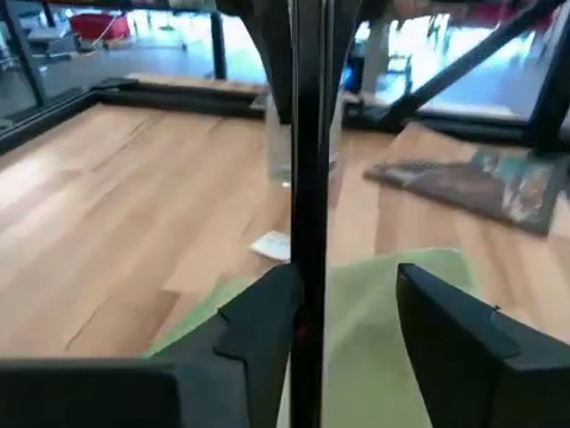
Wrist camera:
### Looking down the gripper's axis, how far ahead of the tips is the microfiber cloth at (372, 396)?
around 3.7 inches

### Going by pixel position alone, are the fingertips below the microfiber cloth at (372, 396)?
no

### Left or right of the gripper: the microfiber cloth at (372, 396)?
right

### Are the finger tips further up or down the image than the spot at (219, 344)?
up

